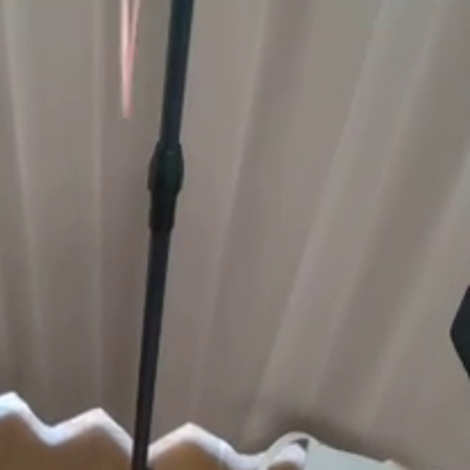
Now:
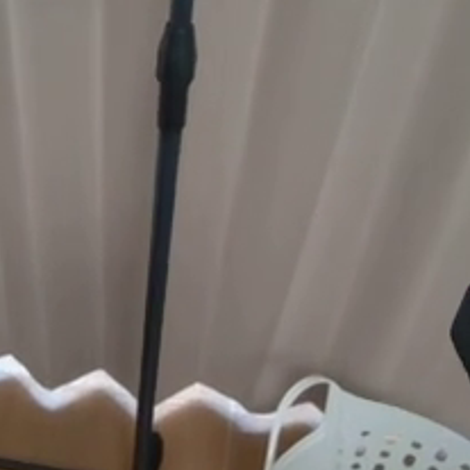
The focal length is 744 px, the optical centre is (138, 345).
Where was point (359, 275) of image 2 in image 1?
[341, 332]
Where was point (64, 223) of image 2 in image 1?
[67, 280]
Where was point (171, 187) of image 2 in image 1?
[166, 277]
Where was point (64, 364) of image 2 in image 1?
[64, 401]
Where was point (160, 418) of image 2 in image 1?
[154, 457]
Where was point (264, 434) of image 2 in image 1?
out of view
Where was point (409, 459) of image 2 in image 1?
out of view
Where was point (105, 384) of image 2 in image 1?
[103, 422]
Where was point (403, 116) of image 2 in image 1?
[379, 196]
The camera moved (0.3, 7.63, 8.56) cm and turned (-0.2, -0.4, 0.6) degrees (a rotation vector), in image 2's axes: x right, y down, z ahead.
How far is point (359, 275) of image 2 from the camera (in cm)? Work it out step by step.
In image 1: (341, 332)
Lens distortion: small
Without the rotation = (341, 332) rotated by (0.2, 0.4, -0.6) degrees = (346, 327)
Disparity in y = 327 - 275 = 52 px
Pixels from centre = 327 - 345 = -18 px
Depth = (focal length · move down - pixels from centre · move ahead) / disparity = (744 · 7.63 - (-18) · 8.56) / 52 = (5676.72 - (-154.08)) / 52 = 5830.8 / 52 = 112.1 cm
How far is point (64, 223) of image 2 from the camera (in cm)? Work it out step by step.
In image 1: (67, 280)
Lens distortion: small
Without the rotation = (67, 280) rotated by (0.2, 0.4, -0.6) degrees = (72, 278)
Disparity in y = 278 - 223 = 55 px
Pixels from centre = 278 - 345 = -67 px
Depth = (focal length · move down - pixels from centre · move ahead) / disparity = (744 · 7.63 - (-67) · 8.56) / 55 = (5676.72 - (-573.52)) / 55 = 6250.24 / 55 = 113.6 cm
